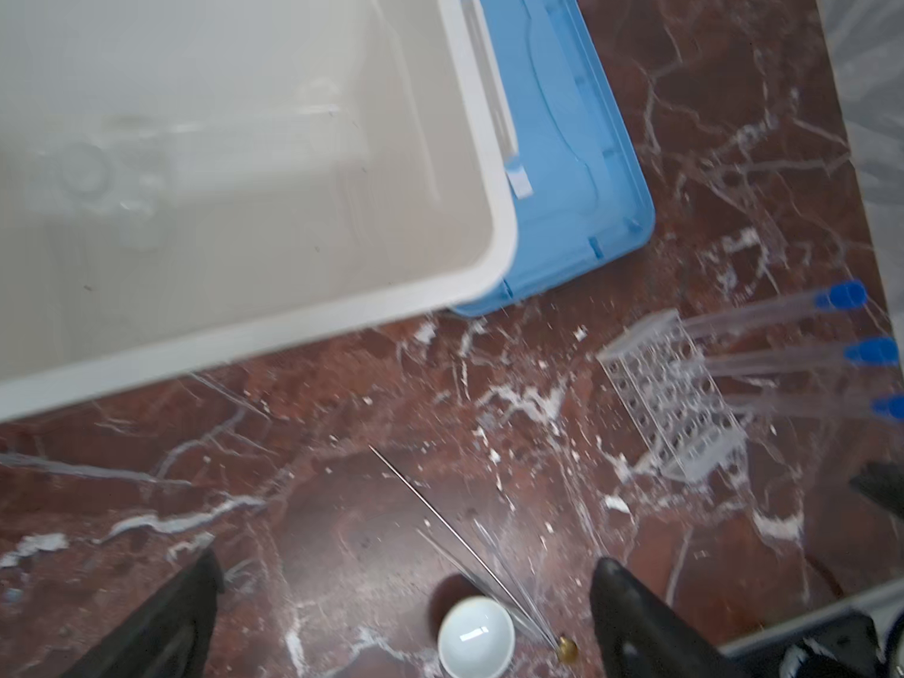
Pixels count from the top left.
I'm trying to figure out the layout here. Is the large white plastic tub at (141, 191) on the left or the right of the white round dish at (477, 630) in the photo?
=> left
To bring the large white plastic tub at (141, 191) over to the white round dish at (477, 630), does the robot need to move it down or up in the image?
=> down
